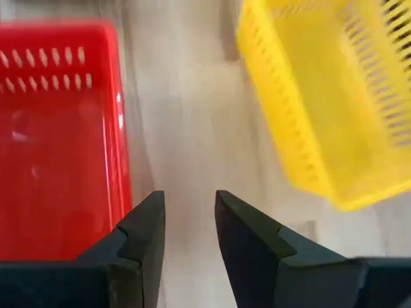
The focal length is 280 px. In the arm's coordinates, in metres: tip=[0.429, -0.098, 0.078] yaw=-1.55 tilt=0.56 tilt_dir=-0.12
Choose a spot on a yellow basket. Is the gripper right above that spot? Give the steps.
Yellow basket: at (354, 95)
Going straight down, the gripper lands at: (171, 209)
Error right in the picture ~ 0.155 m
Error up in the picture ~ 0.094 m
Picture right, in the arm's axes = (cos(yaw), sin(yaw)) = (cos(-1.55), sin(-1.55)) = (0.021, -1.000)
Picture up, in the arm's axes = (-sin(yaw), cos(yaw)) = (1.000, 0.021)
Move = error right * picture right + error up * picture up = 0.155 * (0.021, -1.000) + 0.094 * (1.000, 0.021) = (0.097, -0.153) m
Target = tip + move = (0.429, -0.098) + (0.097, -0.153) = (0.526, -0.251) m
Distance to move = sqrt(0.097**2 + (-0.153)**2) = 0.181 m
Lined up (within 0.02 m)? 0.181 >= 0.02, so no
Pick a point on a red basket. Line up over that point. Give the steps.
Red basket: at (4, 138)
Going straight down, the gripper lands at: (171, 209)
Error right in the picture ~ -0.118 m
Error up in the picture ~ 0.048 m
Picture right, in the arm's axes = (cos(yaw), sin(yaw)) = (cos(-1.55), sin(-1.55)) = (0.021, -1.000)
Picture up, in the arm's axes = (-sin(yaw), cos(yaw)) = (1.000, 0.021)
Move = error right * picture right + error up * picture up = -0.118 * (0.021, -1.000) + 0.048 * (1.000, 0.021) = (0.046, 0.119) m
Target = tip + move = (0.429, -0.098) + (0.046, 0.119) = (0.475, 0.021) m
Distance to move = sqrt(0.046**2 + 0.119**2) = 0.128 m
Already lined up (within 0.02 m)? 0.128 >= 0.02, so no
